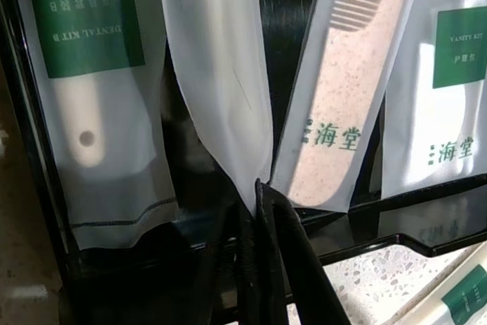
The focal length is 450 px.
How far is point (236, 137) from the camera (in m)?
0.136
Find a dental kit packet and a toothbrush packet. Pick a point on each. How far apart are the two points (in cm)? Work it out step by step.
Dental kit packet: pixel (98, 107), depth ~ 13.5 cm
Toothbrush packet: pixel (214, 73), depth ~ 13.0 cm
Offset across the image ~ 3.6 cm
Depth offset = 13.5 - 13.0 = 0.5 cm
Distance = sqrt(offset across the image**2 + depth offset**2) = sqrt(3.6**2 + 0.5**2) = 3.6 cm
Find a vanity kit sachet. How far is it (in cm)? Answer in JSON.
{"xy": [452, 93], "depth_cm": 18.0}
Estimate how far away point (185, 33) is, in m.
0.128
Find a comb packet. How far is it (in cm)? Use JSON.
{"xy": [345, 107], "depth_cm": 16.9}
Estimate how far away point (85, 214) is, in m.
0.149
